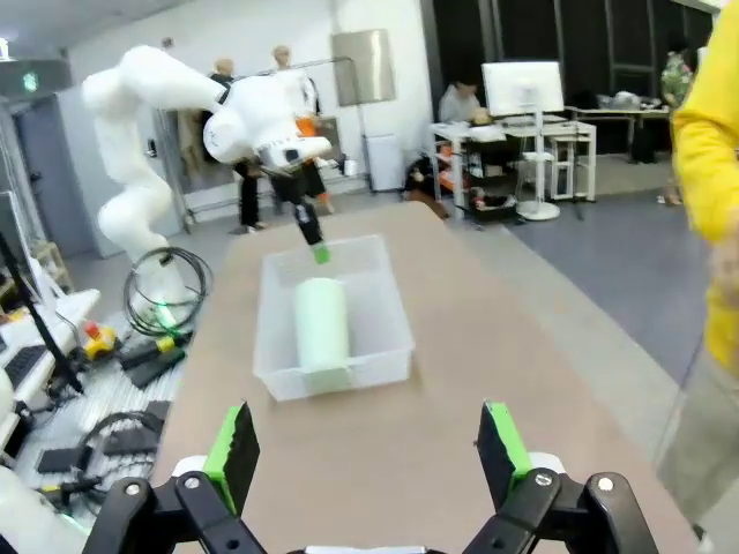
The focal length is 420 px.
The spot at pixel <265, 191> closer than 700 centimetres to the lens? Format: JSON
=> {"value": true}
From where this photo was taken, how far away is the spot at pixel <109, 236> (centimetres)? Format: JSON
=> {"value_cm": 89}
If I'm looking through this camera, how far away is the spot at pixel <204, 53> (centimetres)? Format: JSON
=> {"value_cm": 358}
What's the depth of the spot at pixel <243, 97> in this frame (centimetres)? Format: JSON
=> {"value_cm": 62}
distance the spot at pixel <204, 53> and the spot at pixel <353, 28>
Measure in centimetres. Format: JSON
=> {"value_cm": 155}
